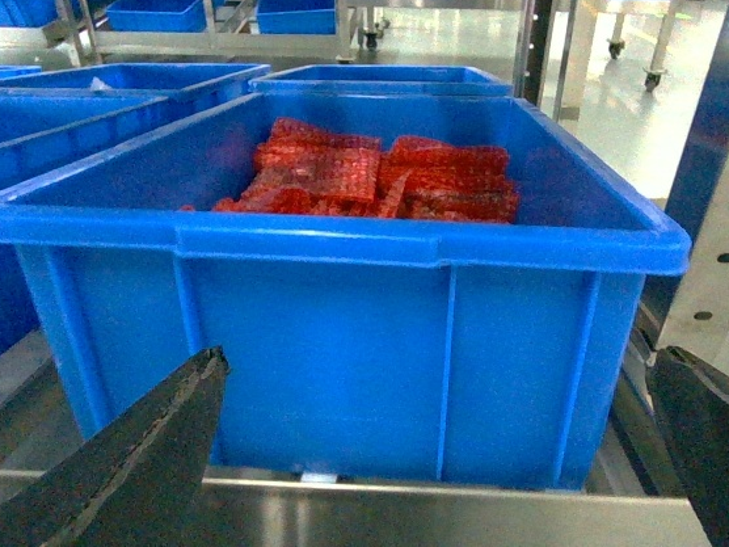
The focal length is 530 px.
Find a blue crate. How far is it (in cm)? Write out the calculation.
Position in the image: (443, 350)
Edge pixels: (19, 257), (637, 301)
Size in pixels = sqrt((637 - 19)**2 + (301 - 257)**2) = 620 px
Physical size ~ 30.5 cm
Distance = focal length * physical size / size in pixels = 530 * 30.5 / 620 = 26.1 cm
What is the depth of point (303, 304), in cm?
25.9
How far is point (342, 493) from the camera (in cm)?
28.5
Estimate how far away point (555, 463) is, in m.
0.294
